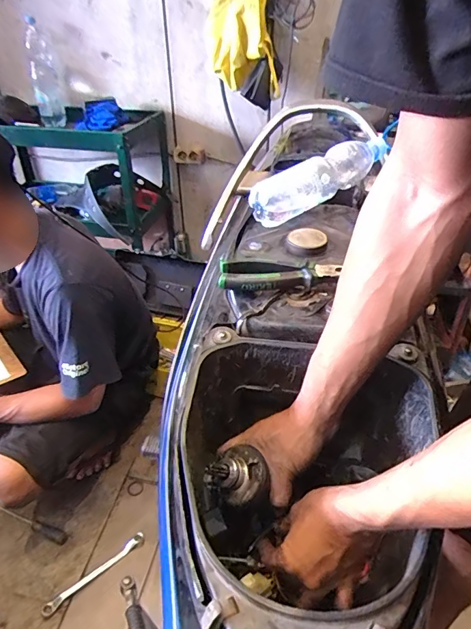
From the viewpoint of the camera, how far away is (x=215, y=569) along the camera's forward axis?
30.6cm

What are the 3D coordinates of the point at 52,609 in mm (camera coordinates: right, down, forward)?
(-415, 668, 934)

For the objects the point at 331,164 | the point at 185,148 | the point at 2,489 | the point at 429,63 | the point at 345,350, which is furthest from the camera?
the point at 185,148

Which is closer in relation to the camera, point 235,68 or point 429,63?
point 429,63

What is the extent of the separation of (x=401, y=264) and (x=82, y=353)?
2.385 ft

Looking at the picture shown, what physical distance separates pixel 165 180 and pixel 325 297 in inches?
57.86

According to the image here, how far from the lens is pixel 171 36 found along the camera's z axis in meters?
1.436

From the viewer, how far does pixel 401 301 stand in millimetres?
345

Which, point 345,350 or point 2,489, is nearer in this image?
point 345,350

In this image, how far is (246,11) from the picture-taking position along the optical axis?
3.973ft

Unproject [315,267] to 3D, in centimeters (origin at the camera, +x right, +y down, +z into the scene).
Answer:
(9.8, -5.7, 50.3)

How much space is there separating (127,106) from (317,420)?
5.209 feet

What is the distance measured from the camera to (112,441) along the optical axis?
1302 mm

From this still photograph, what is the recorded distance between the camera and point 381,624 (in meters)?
0.280

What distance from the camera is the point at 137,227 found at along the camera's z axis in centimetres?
159.6

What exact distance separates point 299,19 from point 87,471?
1.466 meters

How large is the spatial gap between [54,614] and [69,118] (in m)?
1.742

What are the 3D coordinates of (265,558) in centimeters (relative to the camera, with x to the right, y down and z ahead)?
(3.0, 24.8, 42.1)

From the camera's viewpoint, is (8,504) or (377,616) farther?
(8,504)

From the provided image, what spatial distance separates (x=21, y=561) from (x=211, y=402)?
35.69 inches

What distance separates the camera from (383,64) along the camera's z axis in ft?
0.807

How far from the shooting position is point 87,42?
1.548m

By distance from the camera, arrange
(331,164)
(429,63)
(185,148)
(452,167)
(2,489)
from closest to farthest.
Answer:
(429,63) → (452,167) → (331,164) → (2,489) → (185,148)
